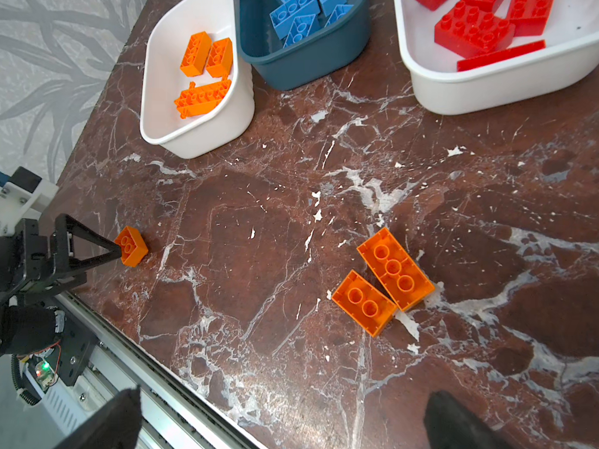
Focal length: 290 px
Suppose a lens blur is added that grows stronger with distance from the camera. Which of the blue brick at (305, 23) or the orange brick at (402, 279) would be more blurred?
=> the blue brick
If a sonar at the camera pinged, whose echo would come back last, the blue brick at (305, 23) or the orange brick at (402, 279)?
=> the blue brick
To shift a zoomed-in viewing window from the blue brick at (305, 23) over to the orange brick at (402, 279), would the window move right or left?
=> right
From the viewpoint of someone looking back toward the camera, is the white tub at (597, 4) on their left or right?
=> left
